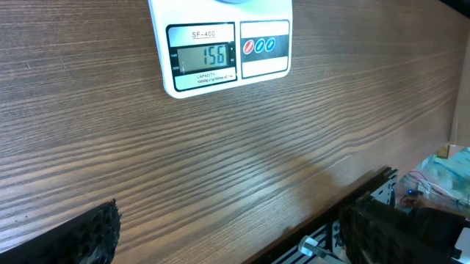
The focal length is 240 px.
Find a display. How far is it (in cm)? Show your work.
Pixel: (200, 58)
Edge pixels: (201, 46), (204, 68)
Span in the image = √((204 - 201)² + (68 - 46)²) = 22 px
True span ≈ 1.9 cm
Depth = focal length · true span / span in the image = 240 · 1.9 / 22 = 20.7 cm
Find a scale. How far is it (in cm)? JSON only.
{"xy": [224, 39], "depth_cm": 21.9}
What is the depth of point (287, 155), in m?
0.33
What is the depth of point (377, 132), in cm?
46.6
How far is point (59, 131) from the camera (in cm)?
18.0
